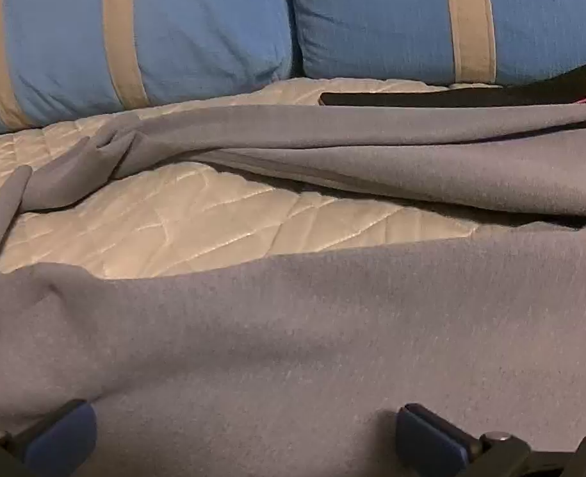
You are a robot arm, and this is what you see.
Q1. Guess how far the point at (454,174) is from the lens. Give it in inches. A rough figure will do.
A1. About 11 inches from the camera.

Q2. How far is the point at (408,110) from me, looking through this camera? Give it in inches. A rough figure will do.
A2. The point at (408,110) sits about 15 inches away.

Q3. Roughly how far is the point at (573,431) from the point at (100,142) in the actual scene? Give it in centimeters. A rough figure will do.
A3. I get 39 centimeters.

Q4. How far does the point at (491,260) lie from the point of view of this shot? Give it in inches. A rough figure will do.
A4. Close to 7 inches.

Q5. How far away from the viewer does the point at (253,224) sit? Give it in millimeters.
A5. Around 296 millimeters.

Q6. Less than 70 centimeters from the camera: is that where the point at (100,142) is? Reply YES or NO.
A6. YES

